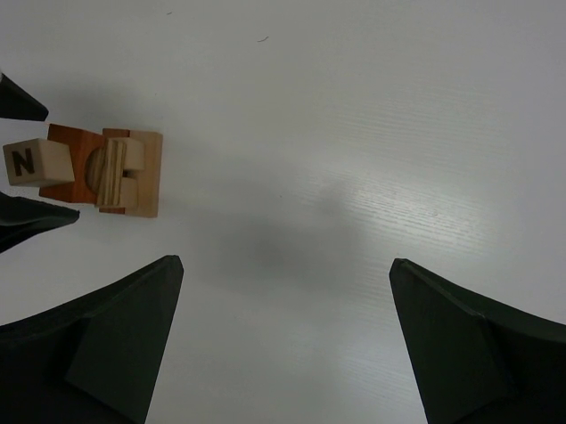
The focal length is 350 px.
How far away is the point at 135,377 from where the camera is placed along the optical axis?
0.106 meters

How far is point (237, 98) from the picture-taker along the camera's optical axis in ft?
1.186

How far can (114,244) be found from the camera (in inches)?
15.21

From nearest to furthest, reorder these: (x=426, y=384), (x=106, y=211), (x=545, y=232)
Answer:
(x=426, y=384) < (x=545, y=232) < (x=106, y=211)

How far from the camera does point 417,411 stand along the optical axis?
0.344 meters

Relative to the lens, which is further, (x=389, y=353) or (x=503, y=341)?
(x=389, y=353)

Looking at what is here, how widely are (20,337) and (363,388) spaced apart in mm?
350

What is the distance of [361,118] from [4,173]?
15.85 inches

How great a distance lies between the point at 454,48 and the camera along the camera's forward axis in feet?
1.080

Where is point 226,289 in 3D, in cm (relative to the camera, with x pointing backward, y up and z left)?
(-36.9, -8.1, 5.9)

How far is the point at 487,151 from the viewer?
32.8 cm

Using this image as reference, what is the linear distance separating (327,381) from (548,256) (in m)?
0.247

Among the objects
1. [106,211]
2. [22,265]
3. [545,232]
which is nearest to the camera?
[545,232]

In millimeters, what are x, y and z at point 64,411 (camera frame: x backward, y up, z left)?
(-74, -42, 46)

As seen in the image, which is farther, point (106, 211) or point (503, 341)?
point (106, 211)

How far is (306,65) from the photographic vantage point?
35.0cm

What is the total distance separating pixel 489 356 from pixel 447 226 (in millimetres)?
284

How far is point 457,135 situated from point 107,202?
0.333 metres

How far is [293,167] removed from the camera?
355mm

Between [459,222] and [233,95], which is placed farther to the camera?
[233,95]

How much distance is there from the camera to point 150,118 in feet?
1.233

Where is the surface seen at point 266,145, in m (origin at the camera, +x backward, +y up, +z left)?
(-0.359, 0.068, 0.017)

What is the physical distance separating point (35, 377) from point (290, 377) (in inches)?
13.12
